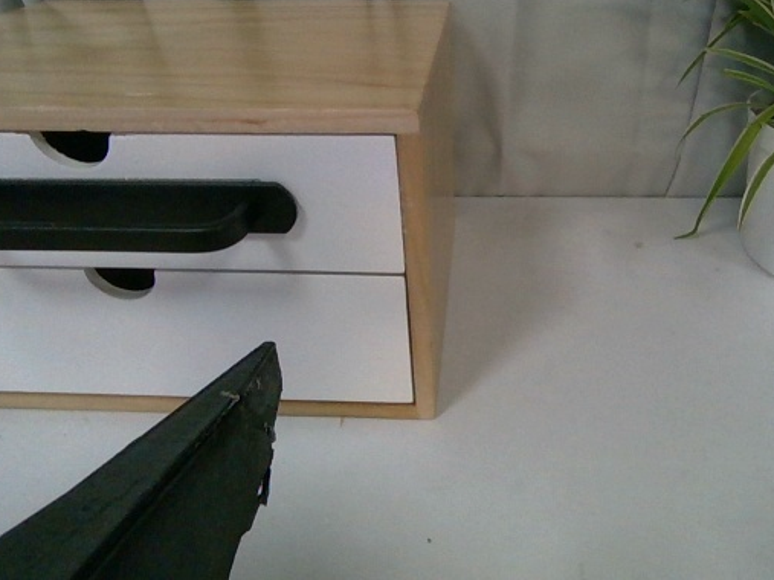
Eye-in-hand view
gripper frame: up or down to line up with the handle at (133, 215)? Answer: down
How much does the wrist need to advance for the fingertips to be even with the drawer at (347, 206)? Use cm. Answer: 18.9 cm
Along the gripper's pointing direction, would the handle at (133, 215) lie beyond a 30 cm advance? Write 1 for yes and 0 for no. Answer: 0
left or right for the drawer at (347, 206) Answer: left
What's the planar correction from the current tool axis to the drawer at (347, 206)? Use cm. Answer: 6.8 cm left, 7.5 cm down
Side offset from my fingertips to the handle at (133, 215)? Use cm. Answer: 16.7 cm left
